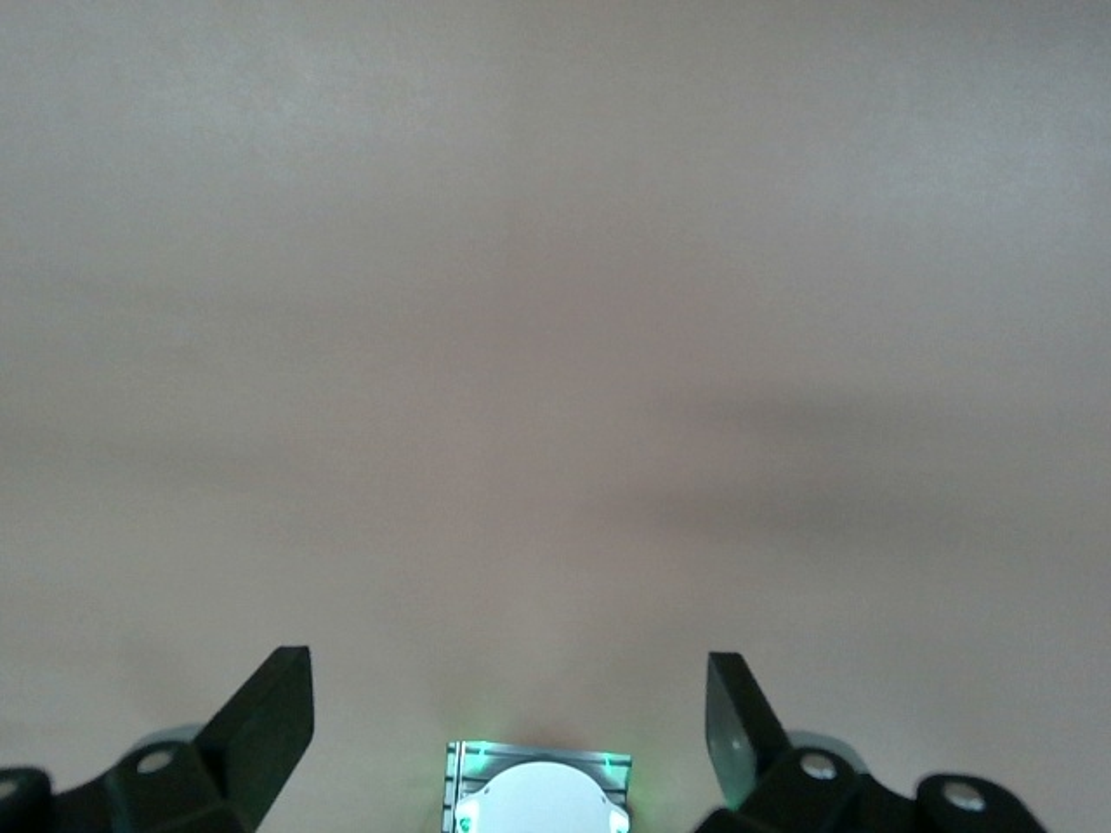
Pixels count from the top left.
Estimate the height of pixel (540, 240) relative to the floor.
0.0 cm
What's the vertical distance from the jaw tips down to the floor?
43.2 cm
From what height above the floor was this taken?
57.0 cm
